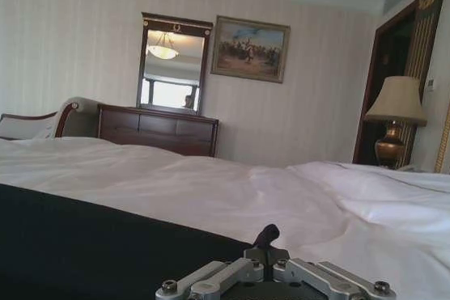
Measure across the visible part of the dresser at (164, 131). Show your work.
Actual size ≈ 112.3 cm
Edges: (100, 123), (216, 138)
Size in the image = √((216 - 100)² + (138 - 123)²) = 117 px
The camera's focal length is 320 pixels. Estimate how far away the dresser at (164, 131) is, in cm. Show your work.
Depth = focal length · actual size / size in the image = 320 · 112.3 / 117 = 307.1 cm
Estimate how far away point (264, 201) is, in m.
0.678
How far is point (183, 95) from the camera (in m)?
3.475
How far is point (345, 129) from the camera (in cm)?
363.6
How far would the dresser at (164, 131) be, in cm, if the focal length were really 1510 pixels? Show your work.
Depth = focal length · actual size / size in the image = 1510 · 112.3 / 117 = 1449.3 cm
